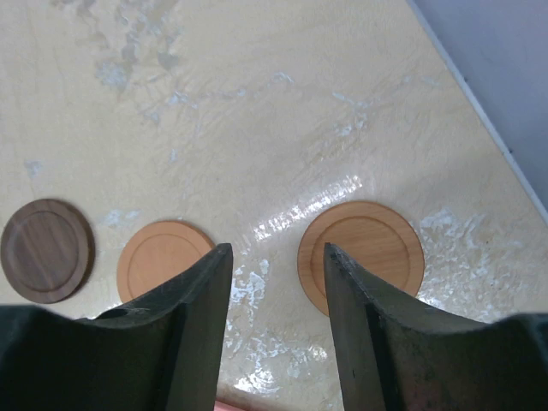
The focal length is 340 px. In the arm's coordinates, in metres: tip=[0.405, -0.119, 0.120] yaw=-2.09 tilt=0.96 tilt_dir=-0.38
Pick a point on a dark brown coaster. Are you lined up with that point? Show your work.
Dark brown coaster: pixel (46, 253)
Where the gripper would land, going straight down: (305, 244)
Gap right in the image ≈ -0.223 m
Gap up in the image ≈ -0.010 m
Image right, in the arm's axes = (cos(yaw), sin(yaw)) = (cos(-2.09), sin(-2.09)) = (-0.496, -0.868)
Image up, in the arm's axes = (-sin(yaw), cos(yaw)) = (0.868, -0.496)
Move = gap right · image right + gap up · image up = -0.223 · (-0.496, -0.868) + (-0.010) · (0.868, -0.496) = (0.102, 0.199) m
Goal = tip + move = (0.405, -0.119) + (0.102, 0.199) = (0.507, 0.080) m
Distance to move = √(0.102² + 0.199²) = 0.224 m
Lined up (within 0.02 m)? 0.224 ≥ 0.02, so no
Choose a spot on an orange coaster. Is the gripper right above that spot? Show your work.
Orange coaster: pixel (164, 248)
Where the gripper would land, going straight down: (305, 244)
Gap right in the image ≈ -0.113 m
Gap up in the image ≈ -0.004 m
Image right, in the arm's axes = (cos(yaw), sin(yaw)) = (cos(-2.09), sin(-2.09)) = (-0.496, -0.868)
Image up, in the arm's axes = (-sin(yaw), cos(yaw)) = (0.868, -0.496)
Move = gap right · image right + gap up · image up = -0.113 · (-0.496, -0.868) + (-0.004) · (0.868, -0.496) = (0.053, 0.100) m
Goal = tip + move = (0.405, -0.119) + (0.053, 0.100) = (0.458, -0.019) m
Distance to move = √(0.053² + 0.100²) = 0.113 m
Lined up (within 0.02 m)? 0.113 ≥ 0.02, so no
